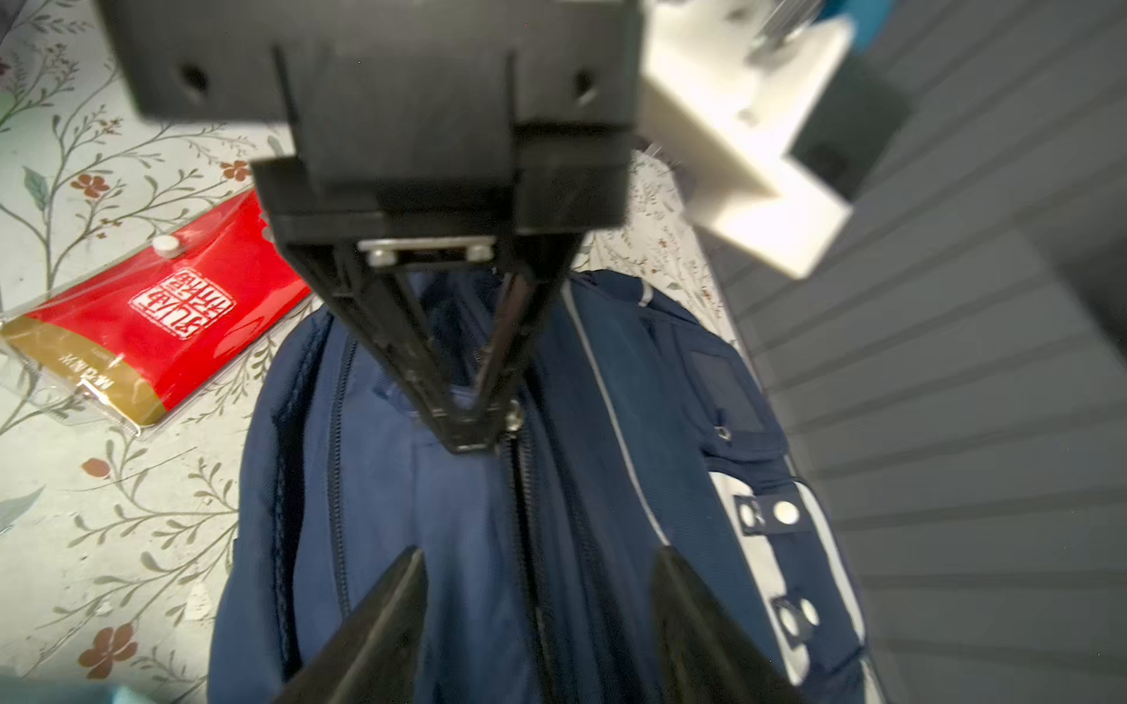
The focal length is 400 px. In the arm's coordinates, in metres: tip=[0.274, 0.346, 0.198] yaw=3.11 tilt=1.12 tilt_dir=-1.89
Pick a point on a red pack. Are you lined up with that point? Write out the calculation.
Red pack: at (135, 335)
Spot straight below the gripper: (383, 600)
Error right in the picture ≈ -0.161 m
Error up in the picture ≈ 0.111 m
Picture right, in the arm's axes = (cos(yaw), sin(yaw)) = (cos(3.11), sin(3.11)) = (-1.000, 0.032)
Picture up, in the arm's axes = (-sin(yaw), cos(yaw)) = (-0.032, -1.000)
Move = error right * picture right + error up * picture up = -0.161 * (-1.000, 0.032) + 0.111 * (-0.032, -1.000) = (0.157, -0.116) m
Goal = tip + move = (0.274, 0.346) + (0.157, -0.116) = (0.431, 0.230) m
Distance to move = sqrt(0.157^2 + (-0.116)^2) = 0.195 m
Lined up (within 0.02 m)? 0.195 >= 0.02, so no
